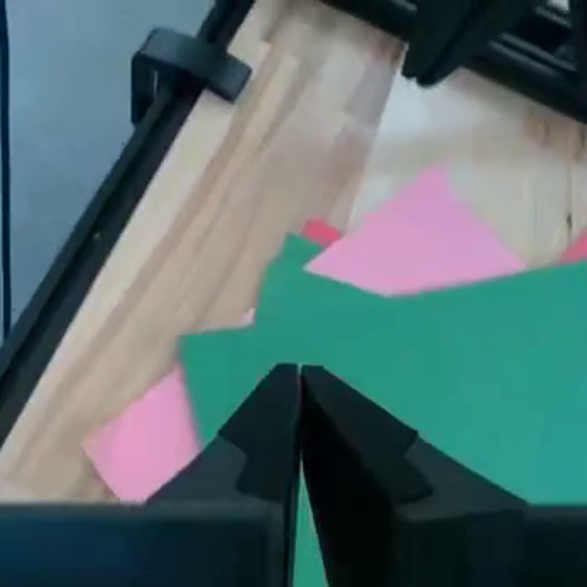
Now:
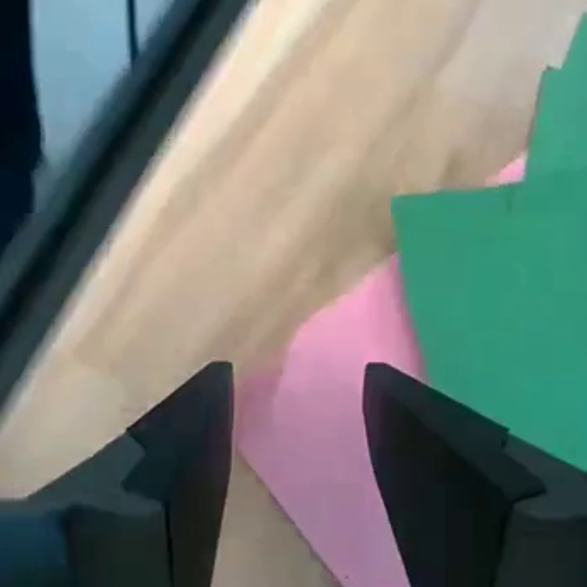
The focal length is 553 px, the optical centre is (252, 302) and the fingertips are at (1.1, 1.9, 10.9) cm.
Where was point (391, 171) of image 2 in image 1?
[170, 317]
